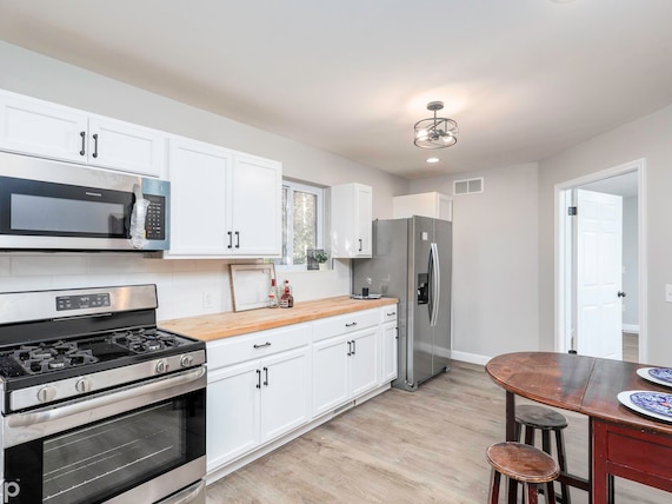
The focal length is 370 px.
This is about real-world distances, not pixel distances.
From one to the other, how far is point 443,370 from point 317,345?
215cm

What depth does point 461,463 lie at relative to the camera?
250 centimetres

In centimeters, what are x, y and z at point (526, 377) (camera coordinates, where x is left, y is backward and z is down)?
(-96, -183, 63)

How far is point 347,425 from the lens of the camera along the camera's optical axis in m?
3.08

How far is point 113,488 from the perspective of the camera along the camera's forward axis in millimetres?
1714

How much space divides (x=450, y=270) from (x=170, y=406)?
3458 mm

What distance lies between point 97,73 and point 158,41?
61 centimetres

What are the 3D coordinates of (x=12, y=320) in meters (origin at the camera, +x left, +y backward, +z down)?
(1.61, -1.91, 0.34)

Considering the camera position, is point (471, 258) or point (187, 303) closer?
point (187, 303)

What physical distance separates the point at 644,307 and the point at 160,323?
11.5ft

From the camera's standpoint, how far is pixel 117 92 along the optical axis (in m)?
2.40

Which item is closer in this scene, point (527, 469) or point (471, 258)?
point (527, 469)

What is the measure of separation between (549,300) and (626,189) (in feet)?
10.0

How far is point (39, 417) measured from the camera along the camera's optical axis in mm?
1483

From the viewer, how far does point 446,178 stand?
5.04 metres

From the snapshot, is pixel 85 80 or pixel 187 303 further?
pixel 187 303

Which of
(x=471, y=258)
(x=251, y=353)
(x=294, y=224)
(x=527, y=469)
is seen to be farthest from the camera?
(x=471, y=258)

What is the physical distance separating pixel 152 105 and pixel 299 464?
2.64m

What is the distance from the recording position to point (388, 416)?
10.7ft

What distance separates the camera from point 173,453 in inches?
76.5

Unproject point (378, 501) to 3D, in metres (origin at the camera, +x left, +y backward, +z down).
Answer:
(-0.25, -2.13, 1.44)

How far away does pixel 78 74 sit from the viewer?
2.25 m

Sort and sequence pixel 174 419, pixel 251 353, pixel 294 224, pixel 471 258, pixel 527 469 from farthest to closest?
pixel 471 258, pixel 294 224, pixel 251 353, pixel 174 419, pixel 527 469
